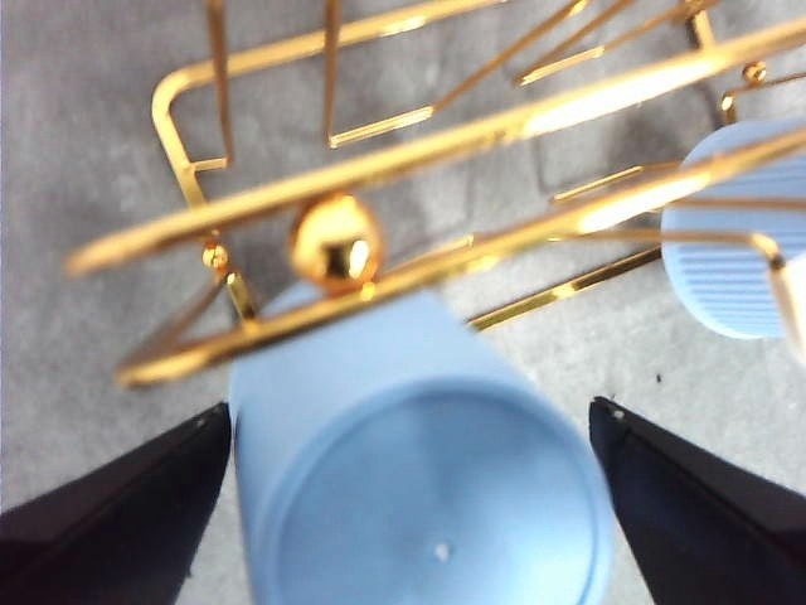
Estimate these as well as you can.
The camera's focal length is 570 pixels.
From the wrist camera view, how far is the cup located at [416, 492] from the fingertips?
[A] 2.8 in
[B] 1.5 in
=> B
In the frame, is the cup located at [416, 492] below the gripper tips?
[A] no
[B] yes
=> B
